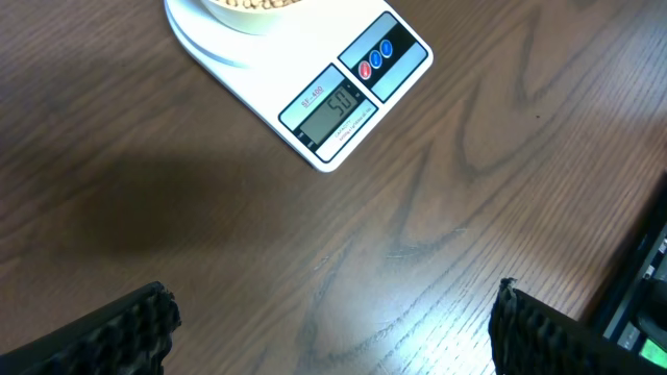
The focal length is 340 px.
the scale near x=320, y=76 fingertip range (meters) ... 0.223
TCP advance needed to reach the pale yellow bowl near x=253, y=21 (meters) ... 0.190
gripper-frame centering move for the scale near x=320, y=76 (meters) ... 0.013 left / 0.032 up
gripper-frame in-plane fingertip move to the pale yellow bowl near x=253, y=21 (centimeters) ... 5.7 left / 7.3 up
